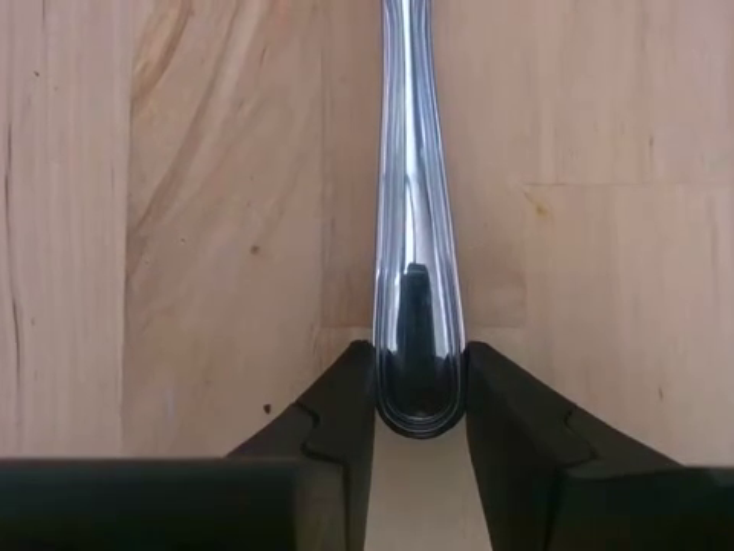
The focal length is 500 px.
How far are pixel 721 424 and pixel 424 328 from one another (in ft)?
0.22

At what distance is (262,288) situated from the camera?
10.1 cm

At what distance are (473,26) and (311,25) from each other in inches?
1.34

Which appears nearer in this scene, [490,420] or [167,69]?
[490,420]

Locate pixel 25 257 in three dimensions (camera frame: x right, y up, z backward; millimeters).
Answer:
(-75, 4, -109)

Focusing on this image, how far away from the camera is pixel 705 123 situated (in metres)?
0.10

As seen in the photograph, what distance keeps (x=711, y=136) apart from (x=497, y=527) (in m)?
0.09

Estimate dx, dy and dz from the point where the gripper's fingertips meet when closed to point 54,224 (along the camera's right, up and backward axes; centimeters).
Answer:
(-8.2, 3.0, -0.1)

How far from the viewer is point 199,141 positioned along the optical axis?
10.6 centimetres

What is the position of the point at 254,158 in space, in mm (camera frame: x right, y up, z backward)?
(-23, 24, -103)

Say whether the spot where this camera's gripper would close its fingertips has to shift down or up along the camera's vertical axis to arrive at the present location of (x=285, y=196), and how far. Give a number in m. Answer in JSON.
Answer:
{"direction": "up", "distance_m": 0.035}

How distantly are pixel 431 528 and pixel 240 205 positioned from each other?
0.253 ft

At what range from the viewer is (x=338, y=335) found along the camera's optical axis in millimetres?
99

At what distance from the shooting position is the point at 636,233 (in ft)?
0.33

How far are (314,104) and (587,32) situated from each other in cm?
5.8

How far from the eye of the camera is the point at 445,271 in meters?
0.10

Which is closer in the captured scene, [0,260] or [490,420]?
[490,420]

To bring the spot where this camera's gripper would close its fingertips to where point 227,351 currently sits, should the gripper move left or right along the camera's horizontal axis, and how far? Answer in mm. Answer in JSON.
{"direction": "left", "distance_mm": 43}

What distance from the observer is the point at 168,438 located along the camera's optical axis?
106mm

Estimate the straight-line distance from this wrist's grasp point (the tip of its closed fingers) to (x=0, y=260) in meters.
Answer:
0.10

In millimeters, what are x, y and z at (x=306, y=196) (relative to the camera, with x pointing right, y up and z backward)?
(-12, 16, -101)

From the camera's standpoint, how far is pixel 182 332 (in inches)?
4.12

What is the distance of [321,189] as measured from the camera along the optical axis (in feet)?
0.33

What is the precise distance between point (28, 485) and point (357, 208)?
0.07 metres
